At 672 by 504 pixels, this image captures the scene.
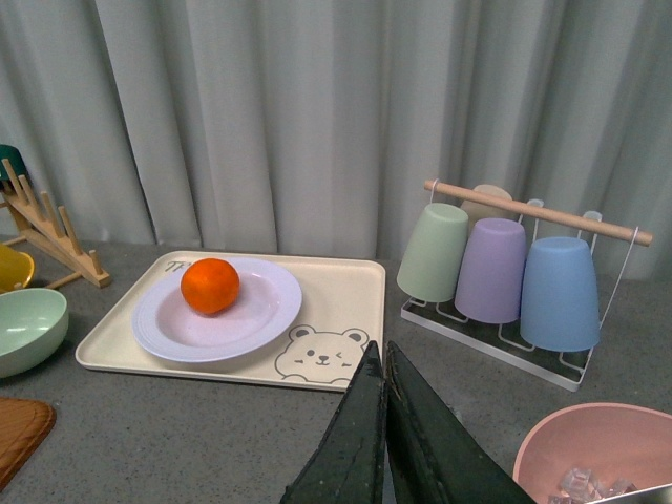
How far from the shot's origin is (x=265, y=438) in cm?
41.3

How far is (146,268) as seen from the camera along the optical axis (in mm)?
698

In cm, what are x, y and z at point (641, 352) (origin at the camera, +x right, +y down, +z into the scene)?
(37.9, 11.8, 51.6)

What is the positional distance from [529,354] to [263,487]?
33.4 centimetres

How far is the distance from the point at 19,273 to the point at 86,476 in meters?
0.375

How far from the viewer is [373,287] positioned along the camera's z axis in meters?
0.645

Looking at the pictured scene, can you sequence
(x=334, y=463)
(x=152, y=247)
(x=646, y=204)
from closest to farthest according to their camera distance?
1. (x=334, y=463)
2. (x=646, y=204)
3. (x=152, y=247)

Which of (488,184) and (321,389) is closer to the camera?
(321,389)

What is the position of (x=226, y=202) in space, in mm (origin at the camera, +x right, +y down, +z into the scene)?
(-183, -92, 695)

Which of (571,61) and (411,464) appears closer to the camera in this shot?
(411,464)

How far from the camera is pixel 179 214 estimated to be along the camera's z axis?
0.725 metres

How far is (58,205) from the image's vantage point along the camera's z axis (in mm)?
759

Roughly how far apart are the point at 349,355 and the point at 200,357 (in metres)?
0.175

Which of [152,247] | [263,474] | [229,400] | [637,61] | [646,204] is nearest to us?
[263,474]

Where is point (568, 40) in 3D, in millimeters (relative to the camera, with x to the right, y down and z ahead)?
(316, -296, 564)

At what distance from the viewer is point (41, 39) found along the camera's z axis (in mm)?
584

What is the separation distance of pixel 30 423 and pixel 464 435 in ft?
1.639

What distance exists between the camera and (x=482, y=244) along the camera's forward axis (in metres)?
0.457

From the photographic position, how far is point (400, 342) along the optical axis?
1.761 feet

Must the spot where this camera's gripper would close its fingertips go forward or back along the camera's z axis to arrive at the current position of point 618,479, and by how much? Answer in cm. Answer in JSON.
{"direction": "forward", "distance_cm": 23.4}

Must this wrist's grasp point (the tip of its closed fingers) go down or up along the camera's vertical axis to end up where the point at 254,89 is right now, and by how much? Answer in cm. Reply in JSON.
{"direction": "up", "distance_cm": 26.3}

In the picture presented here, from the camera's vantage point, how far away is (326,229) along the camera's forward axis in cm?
70.5

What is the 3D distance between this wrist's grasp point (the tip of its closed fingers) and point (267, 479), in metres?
0.335

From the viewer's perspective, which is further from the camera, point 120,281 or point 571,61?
point 120,281

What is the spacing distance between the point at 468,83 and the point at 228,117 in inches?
13.91

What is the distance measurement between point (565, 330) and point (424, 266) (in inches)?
6.36

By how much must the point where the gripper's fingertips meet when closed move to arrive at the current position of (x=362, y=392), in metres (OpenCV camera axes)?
(-0.003, 0.004, -0.020)
